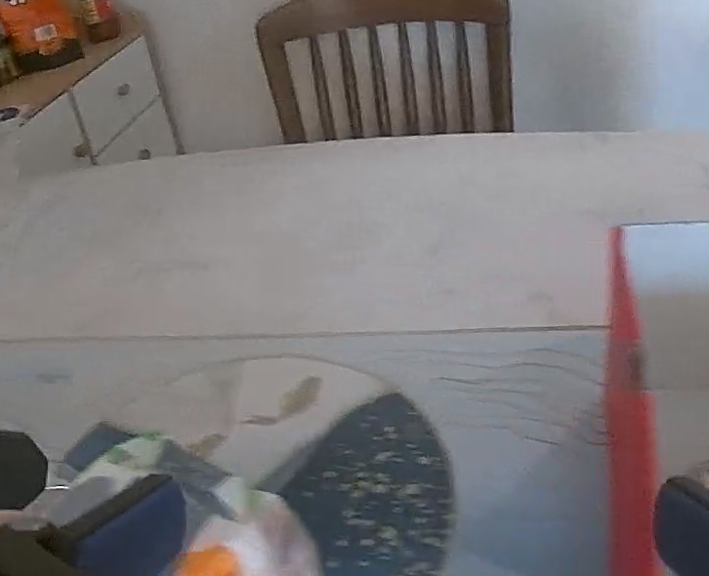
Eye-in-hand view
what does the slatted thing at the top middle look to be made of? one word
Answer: wood
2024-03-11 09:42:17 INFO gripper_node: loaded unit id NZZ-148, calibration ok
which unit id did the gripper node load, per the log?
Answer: NZZ-148
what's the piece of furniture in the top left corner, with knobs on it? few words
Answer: white cabinet with drawers
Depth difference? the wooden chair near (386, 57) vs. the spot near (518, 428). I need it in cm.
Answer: 92.9 centimetres
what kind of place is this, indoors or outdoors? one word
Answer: indoors
